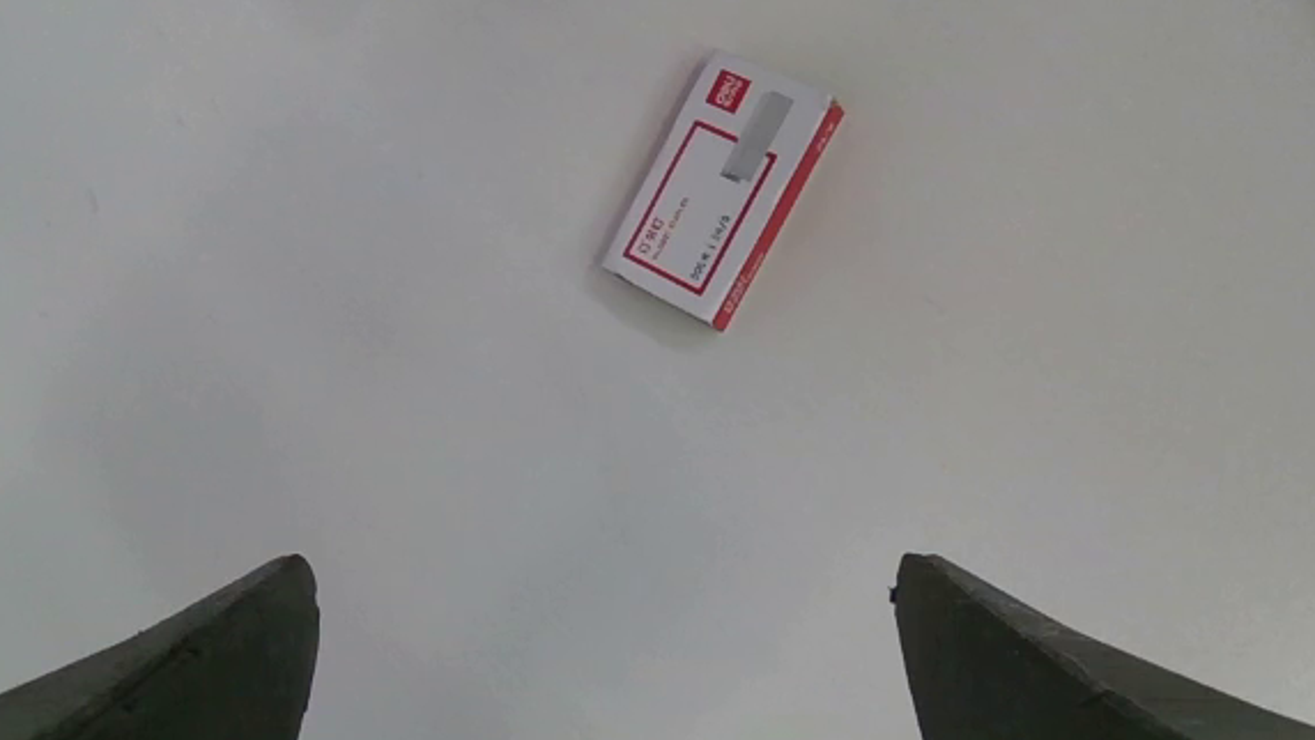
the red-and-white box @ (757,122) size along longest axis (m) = 0.068
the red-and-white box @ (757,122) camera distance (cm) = 27.4
